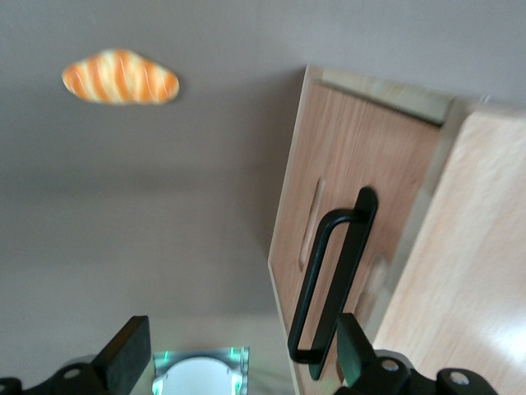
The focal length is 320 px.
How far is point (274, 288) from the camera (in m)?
0.517
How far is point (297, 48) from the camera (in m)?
0.436
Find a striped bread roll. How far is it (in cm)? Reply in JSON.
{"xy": [116, 76], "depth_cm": 38.7}
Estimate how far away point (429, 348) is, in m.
0.230
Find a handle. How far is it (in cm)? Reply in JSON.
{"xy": [360, 217], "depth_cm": 25.0}
